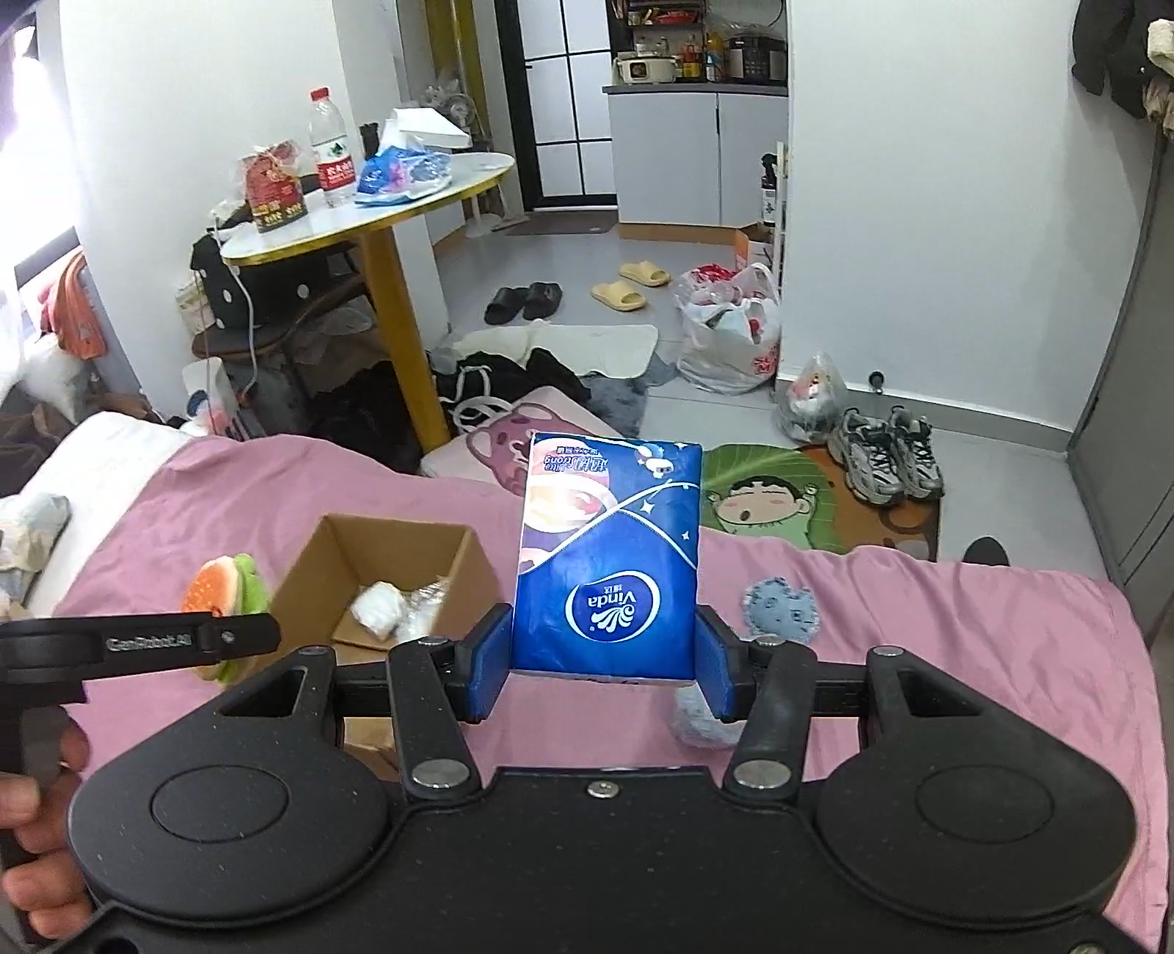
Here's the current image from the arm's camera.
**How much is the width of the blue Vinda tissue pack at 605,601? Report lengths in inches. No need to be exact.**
roughly 2 inches

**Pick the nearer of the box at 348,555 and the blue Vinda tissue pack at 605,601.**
the blue Vinda tissue pack

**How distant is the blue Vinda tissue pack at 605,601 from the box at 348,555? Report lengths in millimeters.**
roughly 425 millimeters

